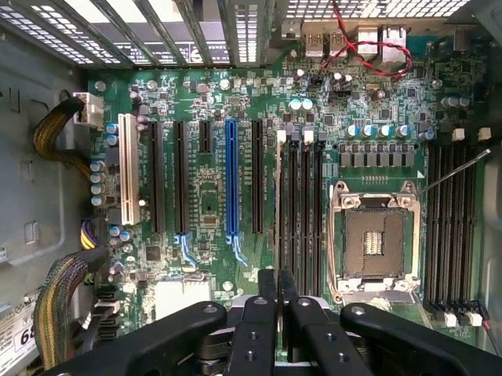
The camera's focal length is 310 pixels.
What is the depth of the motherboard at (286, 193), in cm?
25.1
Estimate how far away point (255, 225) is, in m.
0.241
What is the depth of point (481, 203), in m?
0.253
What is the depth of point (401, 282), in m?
0.252
